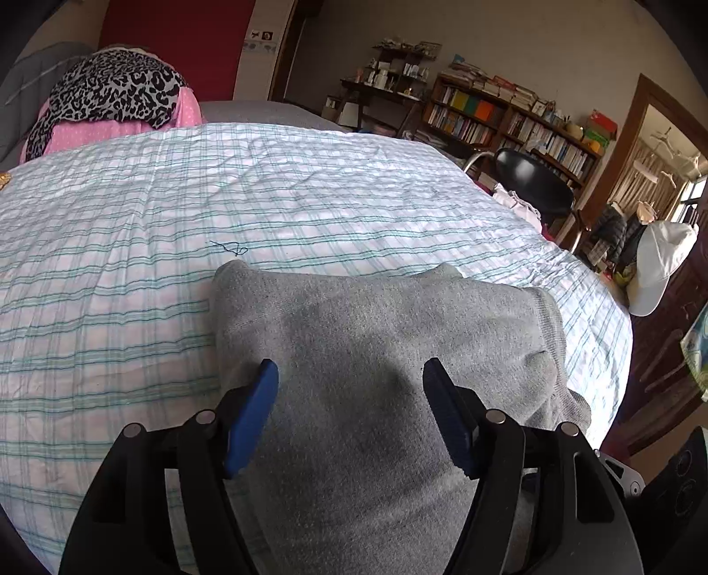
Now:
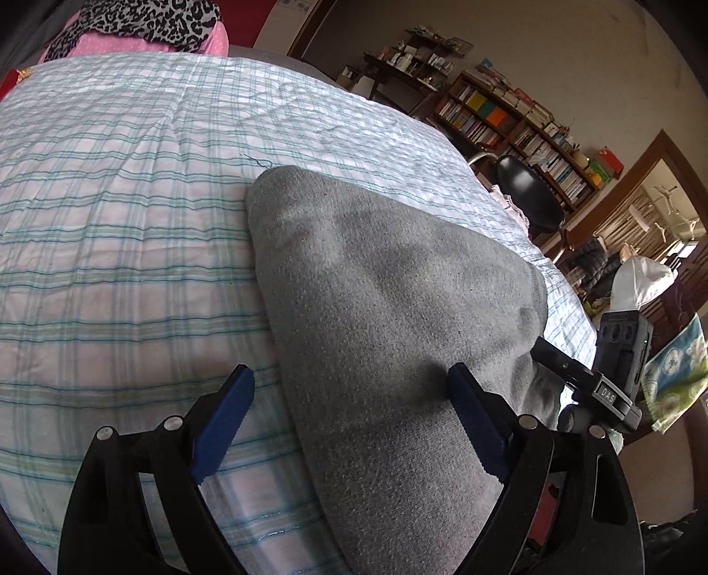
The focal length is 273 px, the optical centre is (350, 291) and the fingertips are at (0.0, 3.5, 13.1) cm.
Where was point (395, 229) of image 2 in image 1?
[348, 320]
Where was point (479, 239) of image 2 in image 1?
[463, 290]
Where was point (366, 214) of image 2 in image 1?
[314, 309]
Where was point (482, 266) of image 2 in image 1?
[464, 331]
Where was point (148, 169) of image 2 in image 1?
[121, 281]
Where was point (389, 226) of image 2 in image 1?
[340, 318]
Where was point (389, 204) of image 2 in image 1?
[340, 287]
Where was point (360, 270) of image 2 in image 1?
[308, 382]
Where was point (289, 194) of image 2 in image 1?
[232, 303]
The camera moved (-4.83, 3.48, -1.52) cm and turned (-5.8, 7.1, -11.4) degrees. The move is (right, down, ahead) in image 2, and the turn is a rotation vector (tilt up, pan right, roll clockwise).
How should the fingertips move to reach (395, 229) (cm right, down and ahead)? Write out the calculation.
In image 1: (348, 320)
Lens distortion: small
With the camera's turn undone = (348, 320) rotated by (5.8, -7.1, 11.4) degrees = (311, 288)
Shift in x = 311 - 395 = -84 px
Pixels from centre = 311 - 350 = -39 px
Depth = (focal length * move right - pixels from centre * move ahead) / shift = (273 * (-4.83) - (-39) * (-1.52)) / (-84) = (-1318.59 - 59.28) / (-84) = -1377.87 / (-84) = 16.4 cm
Right of the camera = (x - centre x) * depth / focal length = (395 - 350) * 16.4 / 273 = 2.7 cm
Down from the camera = (y - centre y) * depth / focal length = (229 - 291) * 16.4 / 273 = -3.7 cm
Offset = (right, down, depth) - fingertips = (2.7, -3.7, 16.4) - (0.0, 3.5, 13.1) = (2.7, -7.2, 3.3) cm
Between the fingers? no
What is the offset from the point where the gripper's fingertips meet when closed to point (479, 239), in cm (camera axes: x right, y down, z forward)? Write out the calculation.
In image 1: (463, 290)
Lens distortion: too large to triangulate
Depth ~ 19.1 cm
Right of the camera ~ 10.0 cm
Down from the camera ~ -4.1 cm
Offset = (right, down, depth) - fingertips = (10.0, -4.1, 19.1) - (0.0, 3.5, 13.1) = (10.0, -7.6, 6.0) cm
Between the fingers? no
